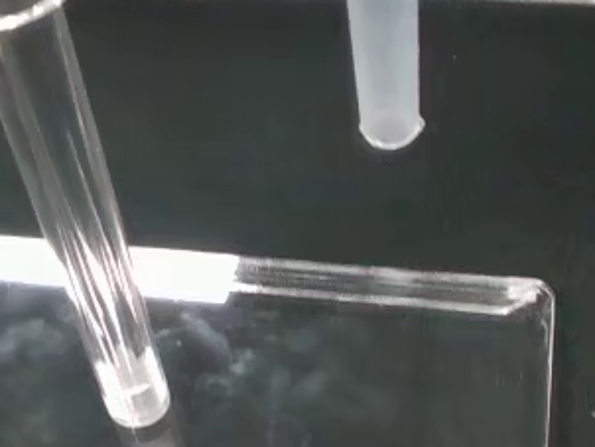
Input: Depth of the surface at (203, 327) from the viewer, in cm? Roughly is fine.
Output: approximately 31 cm
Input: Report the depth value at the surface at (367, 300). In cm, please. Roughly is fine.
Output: approximately 32 cm
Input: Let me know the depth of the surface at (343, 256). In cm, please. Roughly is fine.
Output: approximately 33 cm
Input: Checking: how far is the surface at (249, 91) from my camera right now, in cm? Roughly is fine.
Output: approximately 37 cm
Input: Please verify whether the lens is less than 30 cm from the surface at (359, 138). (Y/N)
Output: N
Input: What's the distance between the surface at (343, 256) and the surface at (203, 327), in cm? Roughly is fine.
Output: approximately 4 cm
